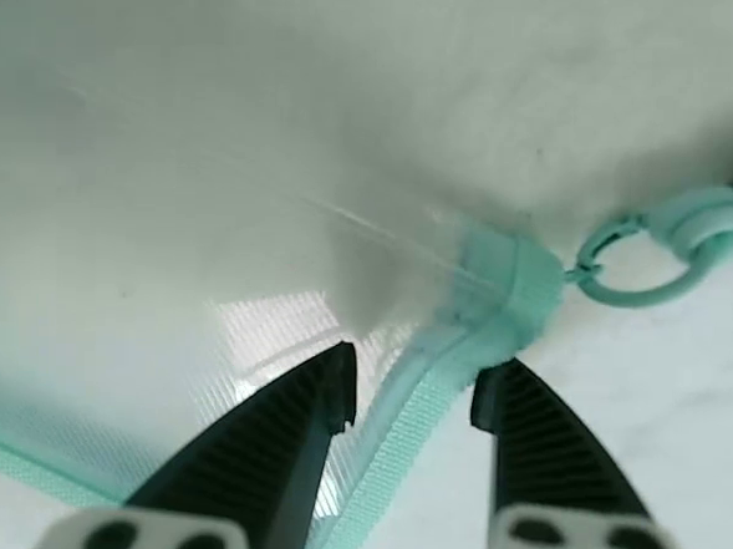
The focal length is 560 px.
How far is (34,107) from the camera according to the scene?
0.140 metres

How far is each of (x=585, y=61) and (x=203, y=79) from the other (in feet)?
0.275

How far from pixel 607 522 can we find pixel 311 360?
0.227 feet

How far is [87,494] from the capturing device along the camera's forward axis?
0.196m

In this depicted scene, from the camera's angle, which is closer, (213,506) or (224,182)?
(213,506)

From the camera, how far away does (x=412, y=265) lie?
0.145 meters

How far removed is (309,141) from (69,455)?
0.455 feet

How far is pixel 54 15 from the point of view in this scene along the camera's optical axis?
0.419ft

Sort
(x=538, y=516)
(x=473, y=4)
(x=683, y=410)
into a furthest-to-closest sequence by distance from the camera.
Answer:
(x=683, y=410)
(x=473, y=4)
(x=538, y=516)

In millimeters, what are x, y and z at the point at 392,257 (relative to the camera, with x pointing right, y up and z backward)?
(7, 5, -144)

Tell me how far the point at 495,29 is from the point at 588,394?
0.329 feet

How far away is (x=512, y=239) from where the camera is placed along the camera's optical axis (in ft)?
0.449

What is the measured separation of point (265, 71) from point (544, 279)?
82 mm

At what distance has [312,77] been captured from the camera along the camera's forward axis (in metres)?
0.126

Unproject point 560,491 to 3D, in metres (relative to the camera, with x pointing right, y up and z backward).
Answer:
(0.030, -0.033, -0.086)

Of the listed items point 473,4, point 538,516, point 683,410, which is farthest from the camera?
point 683,410

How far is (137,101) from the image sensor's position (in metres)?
0.135

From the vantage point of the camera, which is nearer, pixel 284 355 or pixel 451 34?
pixel 451 34

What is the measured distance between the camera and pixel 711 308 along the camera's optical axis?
0.136 meters

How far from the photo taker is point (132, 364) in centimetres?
17.9

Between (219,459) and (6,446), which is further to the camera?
(6,446)

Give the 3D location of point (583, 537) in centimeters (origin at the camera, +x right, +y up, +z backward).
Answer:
(2.8, -3.4, -7.3)

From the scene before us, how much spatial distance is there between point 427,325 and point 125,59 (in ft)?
0.320
